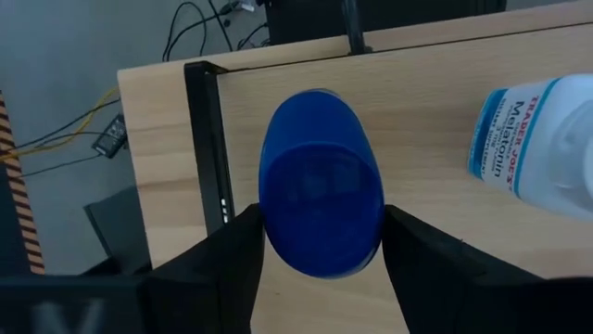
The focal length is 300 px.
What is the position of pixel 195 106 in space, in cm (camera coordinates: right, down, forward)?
(-5.3, -3.3, 15.5)

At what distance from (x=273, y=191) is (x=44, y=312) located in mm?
65

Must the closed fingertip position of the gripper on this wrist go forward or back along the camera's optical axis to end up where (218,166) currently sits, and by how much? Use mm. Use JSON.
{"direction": "forward", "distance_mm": 52}

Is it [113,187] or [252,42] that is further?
[113,187]

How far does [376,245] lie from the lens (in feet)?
0.323

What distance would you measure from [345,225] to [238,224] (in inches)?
1.32

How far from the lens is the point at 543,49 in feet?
0.485

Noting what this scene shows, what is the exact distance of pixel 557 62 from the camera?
14.8cm

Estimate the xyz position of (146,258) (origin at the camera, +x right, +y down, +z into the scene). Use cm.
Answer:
(-61.2, 35.7, 120.2)

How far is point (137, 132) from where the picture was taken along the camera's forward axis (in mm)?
362

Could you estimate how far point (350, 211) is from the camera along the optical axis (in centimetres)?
9.5

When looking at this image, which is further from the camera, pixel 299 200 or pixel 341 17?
pixel 341 17

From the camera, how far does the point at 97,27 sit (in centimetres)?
125.4

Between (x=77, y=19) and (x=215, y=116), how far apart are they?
1544 mm

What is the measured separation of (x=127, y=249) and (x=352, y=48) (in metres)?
1.278

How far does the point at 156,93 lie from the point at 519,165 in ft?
1.162

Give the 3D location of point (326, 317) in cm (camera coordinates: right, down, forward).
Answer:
(1.9, 9.8, 19.7)

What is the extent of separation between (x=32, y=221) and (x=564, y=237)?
190.0cm

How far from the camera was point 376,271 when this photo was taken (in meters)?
0.186

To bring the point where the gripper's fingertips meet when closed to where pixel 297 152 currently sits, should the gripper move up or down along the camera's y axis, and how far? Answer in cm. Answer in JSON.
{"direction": "up", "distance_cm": 2.4}

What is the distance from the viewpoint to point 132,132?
36.4cm

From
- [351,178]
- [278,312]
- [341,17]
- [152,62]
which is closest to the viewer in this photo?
[351,178]

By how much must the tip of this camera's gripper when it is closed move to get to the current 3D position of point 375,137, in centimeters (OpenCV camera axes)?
(3.4, -3.7, 6.2)

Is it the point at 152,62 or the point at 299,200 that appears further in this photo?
the point at 152,62

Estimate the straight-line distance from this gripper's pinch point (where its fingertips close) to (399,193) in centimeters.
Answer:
8.1

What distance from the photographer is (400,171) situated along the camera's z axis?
172mm

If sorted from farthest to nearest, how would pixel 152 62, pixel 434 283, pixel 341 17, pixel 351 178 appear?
pixel 152 62 > pixel 341 17 > pixel 351 178 > pixel 434 283
